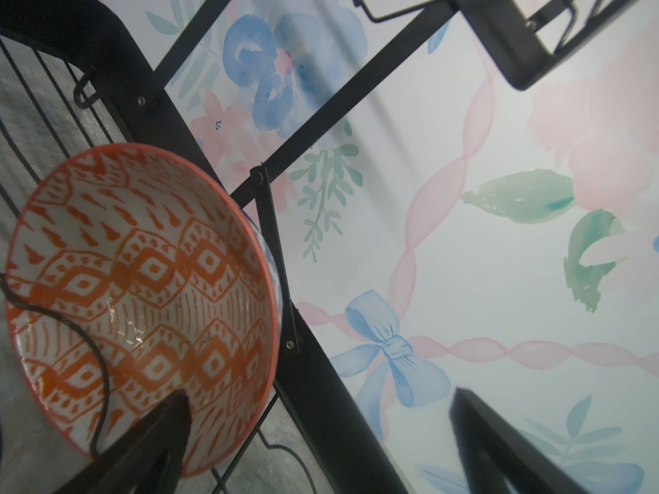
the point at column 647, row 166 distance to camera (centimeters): 23.6
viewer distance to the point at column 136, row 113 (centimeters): 19.6
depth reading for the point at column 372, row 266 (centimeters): 30.1
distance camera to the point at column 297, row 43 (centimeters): 27.2
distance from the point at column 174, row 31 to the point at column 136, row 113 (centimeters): 16.2
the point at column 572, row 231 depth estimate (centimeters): 25.6
